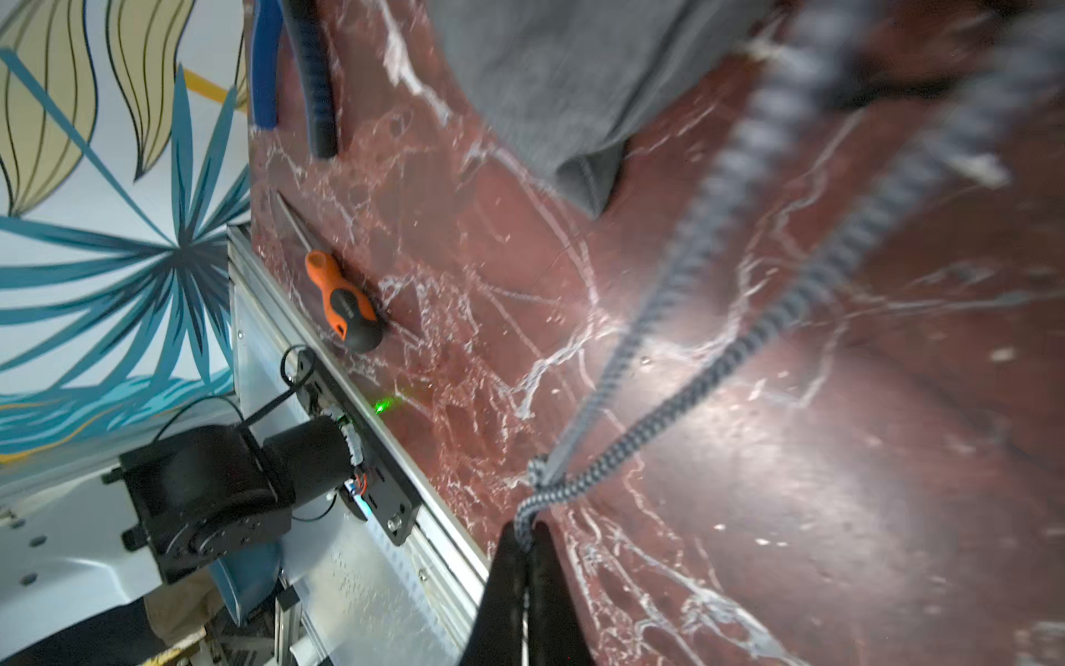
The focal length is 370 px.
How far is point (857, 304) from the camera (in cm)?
11.5
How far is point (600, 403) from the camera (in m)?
0.182
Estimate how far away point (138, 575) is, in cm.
23.4
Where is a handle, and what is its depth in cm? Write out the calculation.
Location: (353, 320)
Endpoints: (325, 314), (356, 288)
Size in the image = √((356 - 325)² + (314 - 288)²) = 40 px
Real size ≈ 2.8 cm
Depth = focal length · real size / size in the image = 370 · 2.8 / 40 = 25.9 cm
